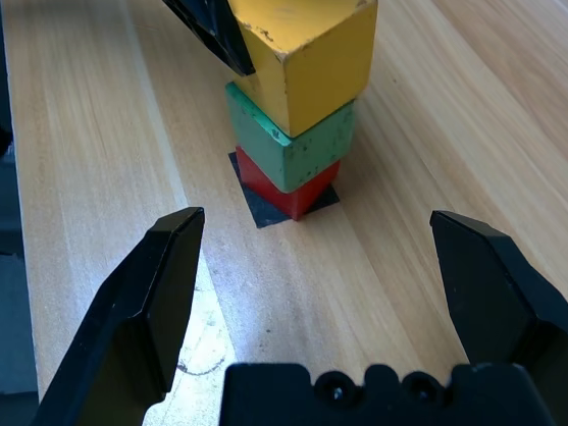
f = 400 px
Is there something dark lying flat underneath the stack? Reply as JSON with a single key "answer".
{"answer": "yes"}

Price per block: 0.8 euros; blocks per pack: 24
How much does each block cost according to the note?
0.8 euros

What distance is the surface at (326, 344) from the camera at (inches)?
~7.5 inches

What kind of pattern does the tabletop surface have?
It has a light wood-grain pattern with long streaks running along it.

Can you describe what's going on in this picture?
A stack of colored blocks, red at the bottom, then green, then yellow, sits on a light wooden surface over a dark square patch. Black gripper fingers frame the lower part of the view, and another black object touches the yellow block at the top.

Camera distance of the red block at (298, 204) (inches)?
~8.1 inches

